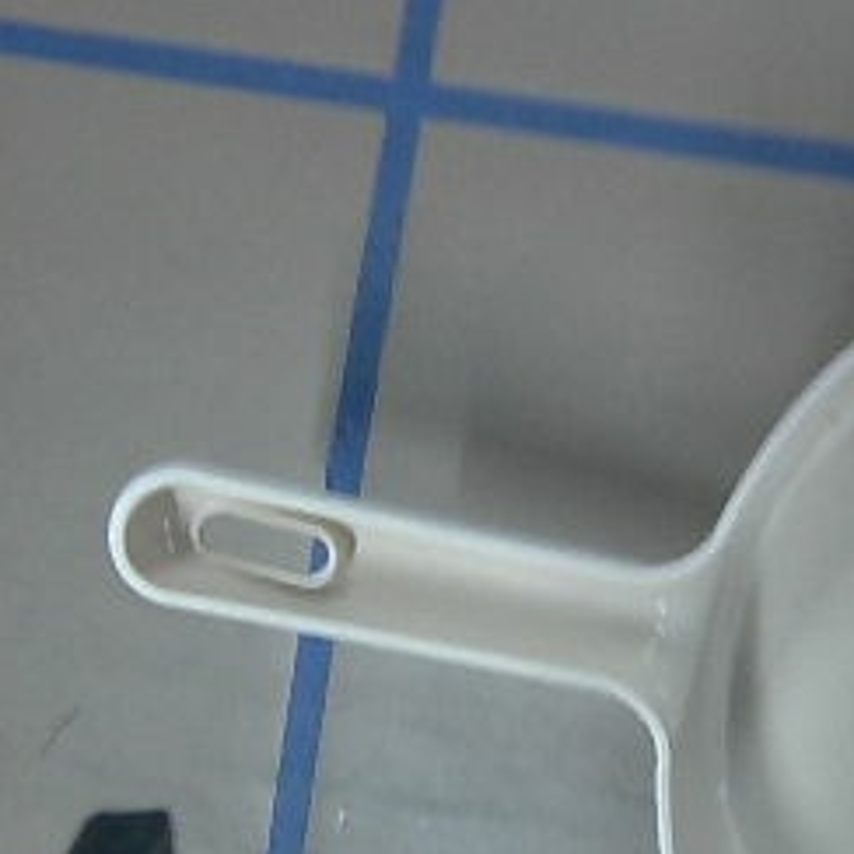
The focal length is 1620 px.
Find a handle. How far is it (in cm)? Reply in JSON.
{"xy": [316, 565], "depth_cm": 44.6}
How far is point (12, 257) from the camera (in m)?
0.450
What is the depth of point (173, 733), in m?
0.441
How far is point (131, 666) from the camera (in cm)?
44.3
